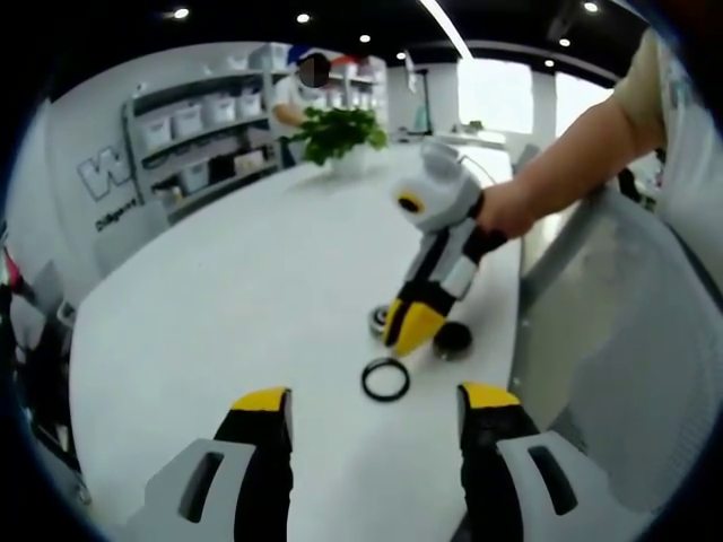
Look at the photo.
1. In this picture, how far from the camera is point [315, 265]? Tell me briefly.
About 38.7 cm.
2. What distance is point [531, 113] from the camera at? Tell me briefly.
About 304.9 cm from the camera.
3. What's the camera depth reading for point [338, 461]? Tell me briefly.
Approximately 15.5 cm.
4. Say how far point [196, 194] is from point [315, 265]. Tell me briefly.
About 196.3 cm apart.
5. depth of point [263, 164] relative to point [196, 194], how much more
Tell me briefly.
by 58.3 cm
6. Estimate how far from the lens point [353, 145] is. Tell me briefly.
Roughly 75.4 cm from the viewpoint.
